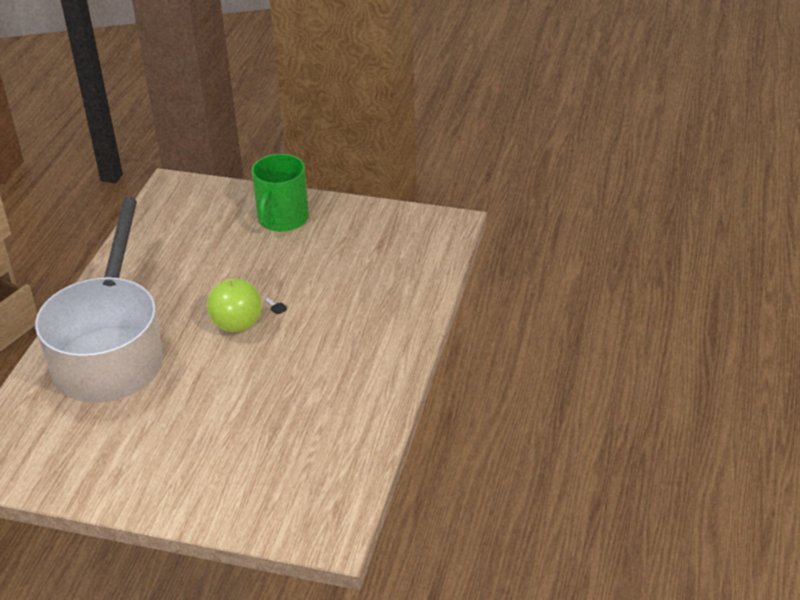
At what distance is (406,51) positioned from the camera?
335.8 centimetres

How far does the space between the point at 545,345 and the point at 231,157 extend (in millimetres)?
1131

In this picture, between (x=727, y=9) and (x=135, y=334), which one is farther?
(x=727, y=9)

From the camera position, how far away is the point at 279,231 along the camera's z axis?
2.088 meters

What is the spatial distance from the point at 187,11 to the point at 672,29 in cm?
194.2

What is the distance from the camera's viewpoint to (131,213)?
6.378 ft

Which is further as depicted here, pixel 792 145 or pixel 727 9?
pixel 727 9

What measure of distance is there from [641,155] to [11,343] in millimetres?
1931

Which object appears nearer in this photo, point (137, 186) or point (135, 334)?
point (135, 334)

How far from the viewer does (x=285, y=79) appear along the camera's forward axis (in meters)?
3.337

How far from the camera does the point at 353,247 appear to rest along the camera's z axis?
2050 millimetres

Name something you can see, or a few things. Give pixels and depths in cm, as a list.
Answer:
- mug (280, 192): 203.6 cm

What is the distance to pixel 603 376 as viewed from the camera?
309.9 cm

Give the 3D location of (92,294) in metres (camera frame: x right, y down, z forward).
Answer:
(-0.460, -0.008, 1.868)

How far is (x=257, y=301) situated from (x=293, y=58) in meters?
1.557

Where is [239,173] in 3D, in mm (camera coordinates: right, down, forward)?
(-484, -381, 3762)

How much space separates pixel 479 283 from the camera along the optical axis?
3.386 meters

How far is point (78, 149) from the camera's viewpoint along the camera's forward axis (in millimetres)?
3941
